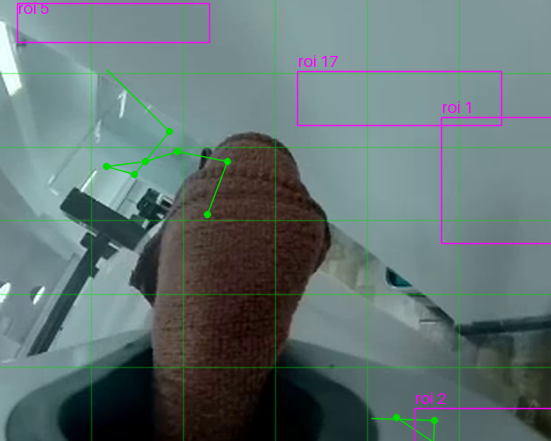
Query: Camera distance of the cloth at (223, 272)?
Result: ~7.4 cm
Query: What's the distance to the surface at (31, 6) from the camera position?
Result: ~17.5 cm
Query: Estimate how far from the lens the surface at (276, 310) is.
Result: ~8.0 cm
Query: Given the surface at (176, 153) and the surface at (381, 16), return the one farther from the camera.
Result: the surface at (176, 153)
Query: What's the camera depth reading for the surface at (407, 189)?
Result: ~31.8 cm
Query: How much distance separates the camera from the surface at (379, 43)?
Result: ~18.9 cm
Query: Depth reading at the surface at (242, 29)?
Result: ~19.9 cm
